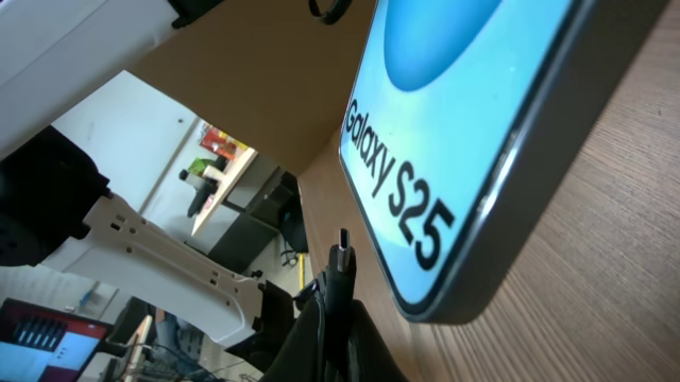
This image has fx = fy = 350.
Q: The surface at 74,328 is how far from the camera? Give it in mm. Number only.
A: 1181
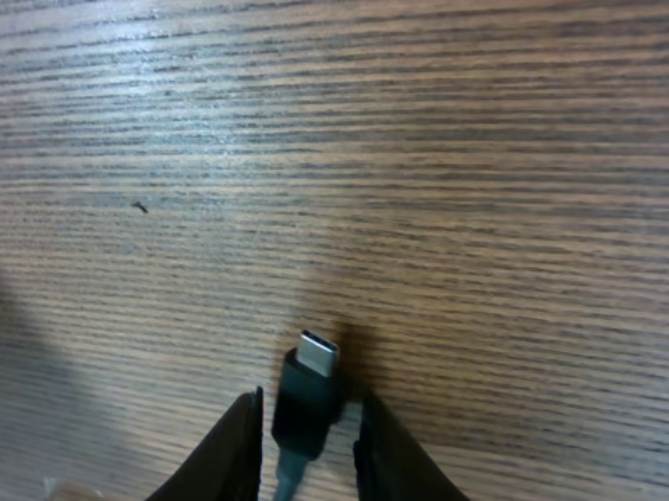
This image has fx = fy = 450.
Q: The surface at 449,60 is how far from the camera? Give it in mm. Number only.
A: 75
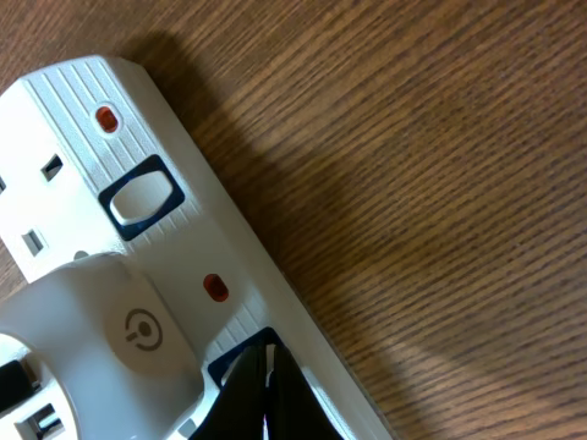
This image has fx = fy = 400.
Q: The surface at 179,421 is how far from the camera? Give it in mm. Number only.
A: 83
